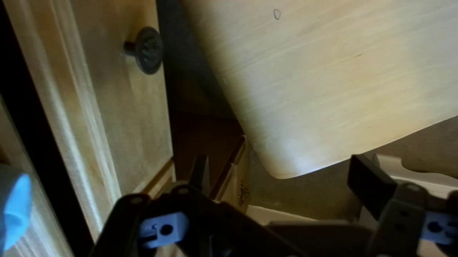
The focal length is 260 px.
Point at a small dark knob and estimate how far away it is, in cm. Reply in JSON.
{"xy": [145, 48], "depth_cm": 17.4}
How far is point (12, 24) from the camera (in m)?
0.129
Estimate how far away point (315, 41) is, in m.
0.382
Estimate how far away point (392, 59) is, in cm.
36.8
